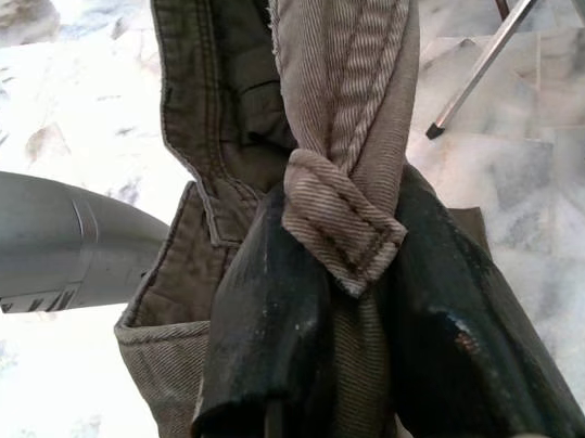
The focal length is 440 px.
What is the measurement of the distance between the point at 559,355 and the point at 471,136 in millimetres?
492

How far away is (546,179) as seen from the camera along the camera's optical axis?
879 mm

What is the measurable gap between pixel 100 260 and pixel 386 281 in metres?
0.30

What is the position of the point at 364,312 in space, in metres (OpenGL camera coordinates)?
(0.010, -0.013, -0.061)

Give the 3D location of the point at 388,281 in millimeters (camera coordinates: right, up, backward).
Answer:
(14, -9, -62)

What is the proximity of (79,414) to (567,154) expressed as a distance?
1121 mm

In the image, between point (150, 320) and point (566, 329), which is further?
point (566, 329)

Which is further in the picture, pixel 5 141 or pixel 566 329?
pixel 5 141

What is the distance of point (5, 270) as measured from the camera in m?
0.26

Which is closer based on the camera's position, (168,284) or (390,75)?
(390,75)

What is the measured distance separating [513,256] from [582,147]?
11.65 inches

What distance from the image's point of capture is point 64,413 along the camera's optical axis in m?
0.87

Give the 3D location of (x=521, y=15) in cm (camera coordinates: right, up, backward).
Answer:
(41.2, 36.6, -76.5)

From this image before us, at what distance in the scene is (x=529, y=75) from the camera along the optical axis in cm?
102.9

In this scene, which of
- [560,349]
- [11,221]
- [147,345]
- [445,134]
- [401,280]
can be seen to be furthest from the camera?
[445,134]

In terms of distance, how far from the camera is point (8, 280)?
267 millimetres

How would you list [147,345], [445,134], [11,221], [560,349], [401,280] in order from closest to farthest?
[401,280]
[147,345]
[11,221]
[560,349]
[445,134]

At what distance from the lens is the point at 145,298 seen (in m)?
0.10

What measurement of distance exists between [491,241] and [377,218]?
869 millimetres

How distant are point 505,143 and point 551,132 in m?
0.10

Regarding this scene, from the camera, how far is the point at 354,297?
61 millimetres

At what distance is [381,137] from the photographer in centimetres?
7.2

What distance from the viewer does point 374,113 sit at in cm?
7.2
